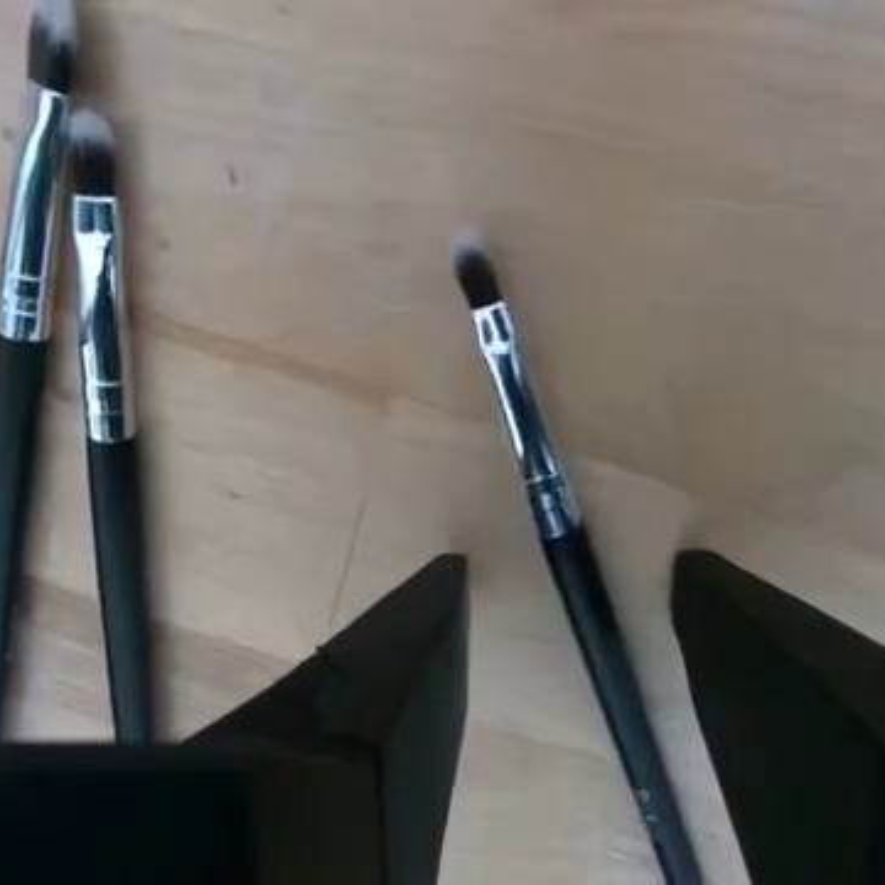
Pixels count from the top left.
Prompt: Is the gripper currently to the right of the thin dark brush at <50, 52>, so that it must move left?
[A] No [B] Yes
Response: [B] Yes

